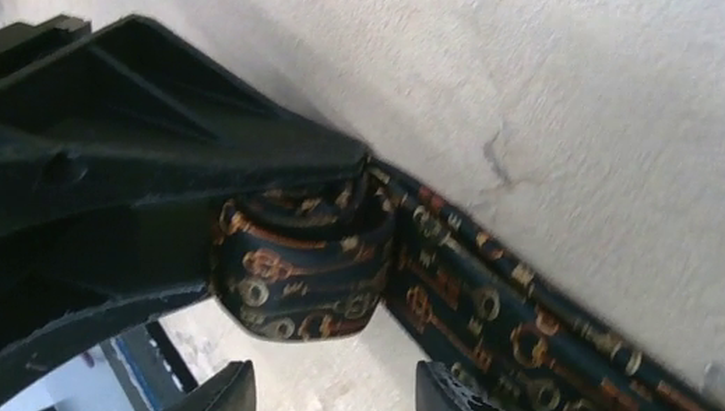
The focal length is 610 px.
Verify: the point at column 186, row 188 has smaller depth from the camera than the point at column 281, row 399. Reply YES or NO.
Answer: YES.
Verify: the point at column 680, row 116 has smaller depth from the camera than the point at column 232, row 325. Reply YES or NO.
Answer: YES.
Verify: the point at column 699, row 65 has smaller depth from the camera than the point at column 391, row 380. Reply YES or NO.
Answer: YES.
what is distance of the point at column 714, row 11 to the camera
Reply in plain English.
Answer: The depth is 10.2 cm.
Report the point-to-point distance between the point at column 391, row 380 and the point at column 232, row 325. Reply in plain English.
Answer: roughly 11.7 cm
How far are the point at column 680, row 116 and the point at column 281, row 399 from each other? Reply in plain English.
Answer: I get 21.9 cm.
